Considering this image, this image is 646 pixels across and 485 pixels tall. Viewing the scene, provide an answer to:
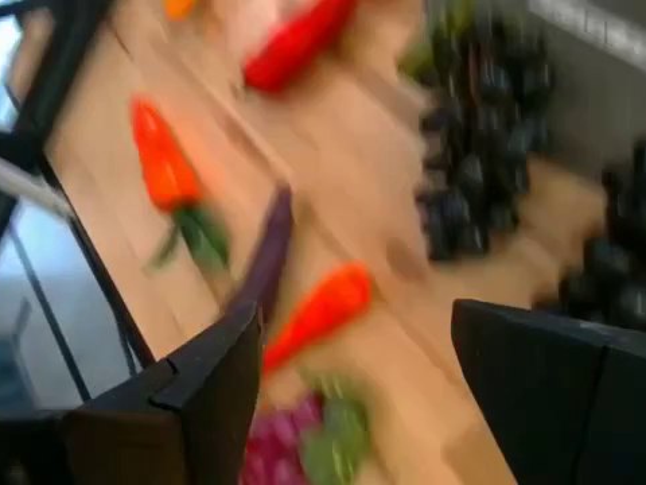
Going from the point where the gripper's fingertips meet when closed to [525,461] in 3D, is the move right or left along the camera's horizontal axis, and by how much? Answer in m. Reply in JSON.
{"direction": "right", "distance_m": 0.026}

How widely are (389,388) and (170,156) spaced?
27.4cm

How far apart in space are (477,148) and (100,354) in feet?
7.209

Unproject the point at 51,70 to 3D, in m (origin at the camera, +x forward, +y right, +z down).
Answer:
(0.524, -0.330, -0.209)

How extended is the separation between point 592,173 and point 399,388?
0.566ft

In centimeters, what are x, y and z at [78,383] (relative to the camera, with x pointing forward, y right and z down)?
(211.9, -120.3, 69.2)

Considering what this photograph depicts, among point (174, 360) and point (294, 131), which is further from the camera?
point (294, 131)

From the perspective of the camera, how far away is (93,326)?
2.064 m

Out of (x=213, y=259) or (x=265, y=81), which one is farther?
(x=213, y=259)

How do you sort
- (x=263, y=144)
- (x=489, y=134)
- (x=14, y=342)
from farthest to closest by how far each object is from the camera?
(x=14, y=342)
(x=263, y=144)
(x=489, y=134)

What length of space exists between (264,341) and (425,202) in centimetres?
17.6

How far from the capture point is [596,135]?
0.232m

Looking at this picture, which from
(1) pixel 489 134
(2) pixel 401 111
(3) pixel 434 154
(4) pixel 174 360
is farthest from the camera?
(2) pixel 401 111

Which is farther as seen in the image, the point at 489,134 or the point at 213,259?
the point at 213,259

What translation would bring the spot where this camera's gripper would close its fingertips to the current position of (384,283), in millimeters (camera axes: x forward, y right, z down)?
(188, 32, 9)

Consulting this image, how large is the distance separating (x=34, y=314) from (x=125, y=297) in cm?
241.0

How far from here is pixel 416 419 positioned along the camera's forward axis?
281mm

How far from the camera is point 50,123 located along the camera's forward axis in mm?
543

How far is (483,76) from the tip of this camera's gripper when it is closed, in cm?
17.2

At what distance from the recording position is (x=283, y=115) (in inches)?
13.79

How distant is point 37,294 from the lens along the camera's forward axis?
2.380m

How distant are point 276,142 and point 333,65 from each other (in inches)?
2.88

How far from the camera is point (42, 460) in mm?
34

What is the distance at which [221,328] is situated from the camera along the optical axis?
8.7 cm

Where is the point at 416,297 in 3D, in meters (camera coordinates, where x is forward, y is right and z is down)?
(0.285, 0.061, 0.035)

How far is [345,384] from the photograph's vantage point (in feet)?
0.936

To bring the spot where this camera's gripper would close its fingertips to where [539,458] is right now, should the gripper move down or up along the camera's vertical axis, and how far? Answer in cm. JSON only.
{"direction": "down", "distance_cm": 1.8}
